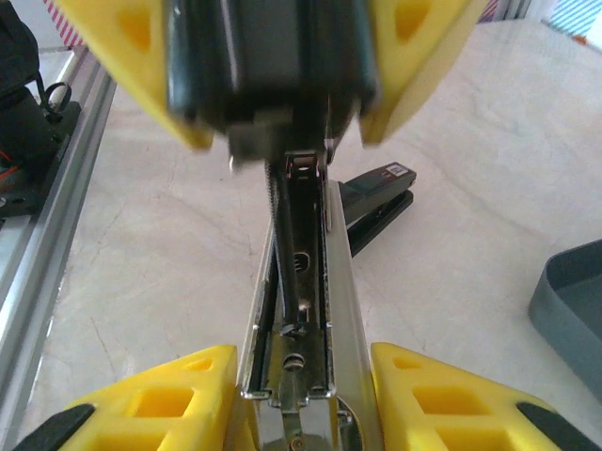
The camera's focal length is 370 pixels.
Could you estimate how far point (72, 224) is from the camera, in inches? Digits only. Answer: 13.2
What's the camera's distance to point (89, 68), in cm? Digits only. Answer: 55.9
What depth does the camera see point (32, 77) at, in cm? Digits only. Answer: 34.8
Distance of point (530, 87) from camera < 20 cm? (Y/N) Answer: N.
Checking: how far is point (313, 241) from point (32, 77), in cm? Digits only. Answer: 38.7
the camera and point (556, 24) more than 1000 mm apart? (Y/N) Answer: N.
